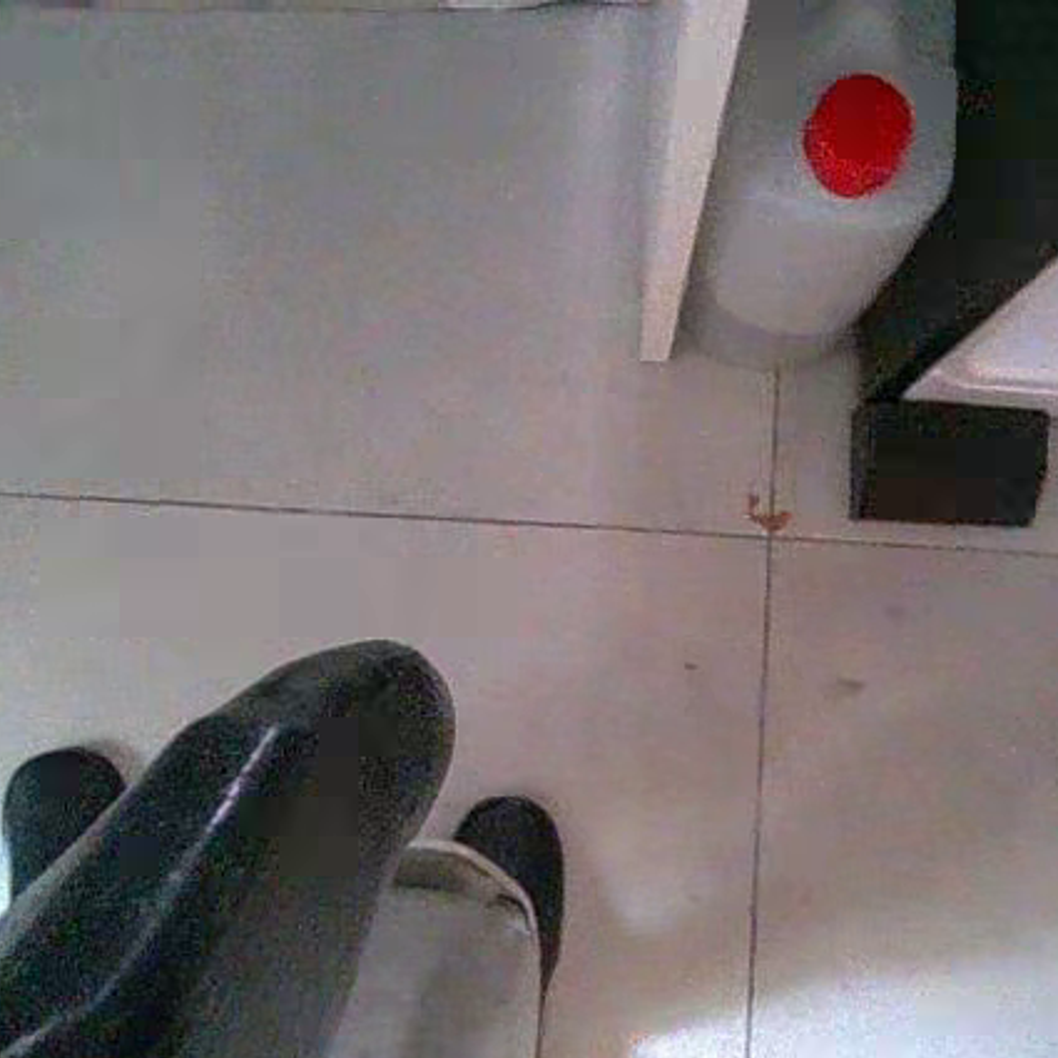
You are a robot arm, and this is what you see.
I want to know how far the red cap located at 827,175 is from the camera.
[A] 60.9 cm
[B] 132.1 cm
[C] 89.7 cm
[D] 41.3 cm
[D]
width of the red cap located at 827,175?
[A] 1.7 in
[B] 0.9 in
[A]
